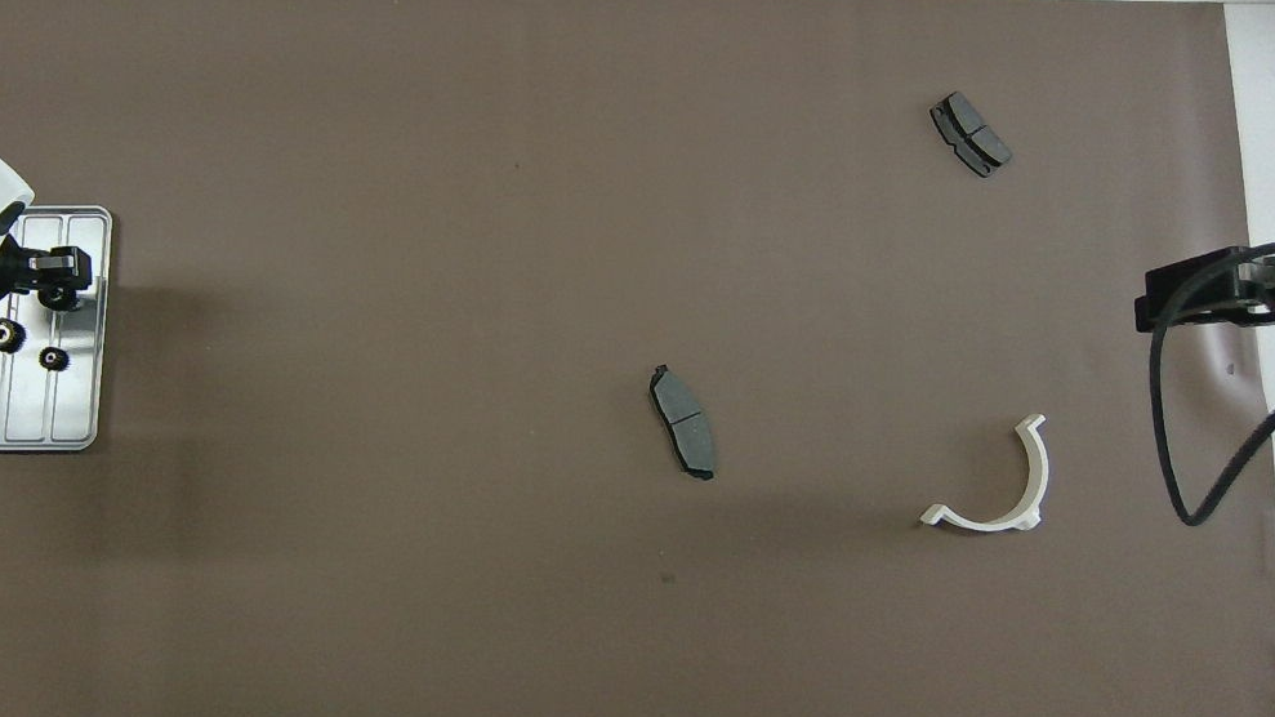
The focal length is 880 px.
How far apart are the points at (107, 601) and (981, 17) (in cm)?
105.4
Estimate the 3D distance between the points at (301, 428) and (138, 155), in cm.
32.6
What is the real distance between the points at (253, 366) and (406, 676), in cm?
33.2
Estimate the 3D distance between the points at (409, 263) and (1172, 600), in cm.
81.0
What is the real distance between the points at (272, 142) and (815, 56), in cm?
57.0
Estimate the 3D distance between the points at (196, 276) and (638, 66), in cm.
50.2
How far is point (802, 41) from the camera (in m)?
0.926
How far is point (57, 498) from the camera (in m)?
0.847
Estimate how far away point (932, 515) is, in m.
0.855
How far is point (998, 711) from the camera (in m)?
0.834
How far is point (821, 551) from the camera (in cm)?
85.3
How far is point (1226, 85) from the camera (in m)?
0.923
